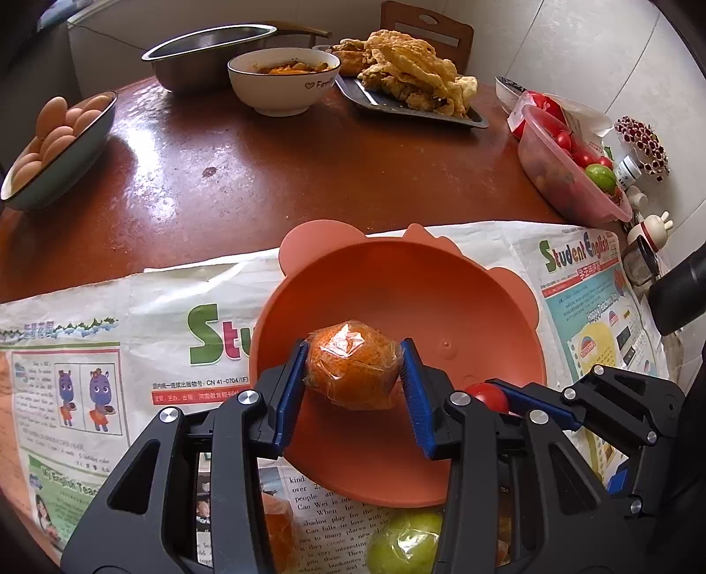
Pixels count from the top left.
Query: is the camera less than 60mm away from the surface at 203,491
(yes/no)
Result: No
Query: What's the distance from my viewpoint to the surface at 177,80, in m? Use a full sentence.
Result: The camera sees the surface at 177,80 at a depth of 0.207m.
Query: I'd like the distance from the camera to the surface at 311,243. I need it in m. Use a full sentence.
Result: Looking through the camera, the surface at 311,243 is about 0.137m away.
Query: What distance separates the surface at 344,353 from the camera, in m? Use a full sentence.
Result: The estimated depth of the surface at 344,353 from the camera is 0.097m.
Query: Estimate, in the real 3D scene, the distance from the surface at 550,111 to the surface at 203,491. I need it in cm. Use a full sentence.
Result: In the real scene, the surface at 550,111 and the surface at 203,491 are separated by 57.2cm, point to point.
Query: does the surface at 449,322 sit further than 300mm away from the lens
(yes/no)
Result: No
